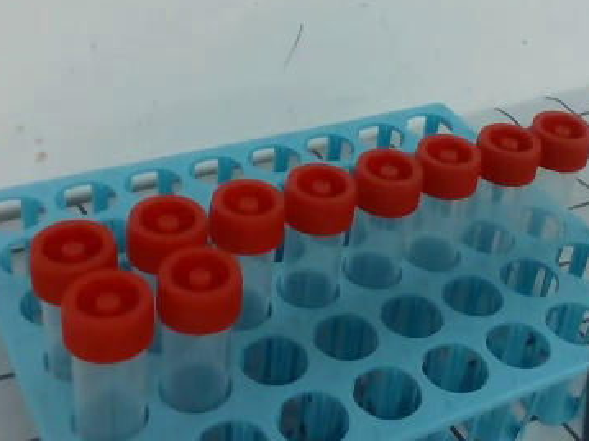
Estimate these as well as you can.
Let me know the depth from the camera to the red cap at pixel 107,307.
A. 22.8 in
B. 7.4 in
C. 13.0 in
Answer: C
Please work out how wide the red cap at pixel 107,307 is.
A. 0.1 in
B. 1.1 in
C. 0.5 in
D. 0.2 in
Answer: B
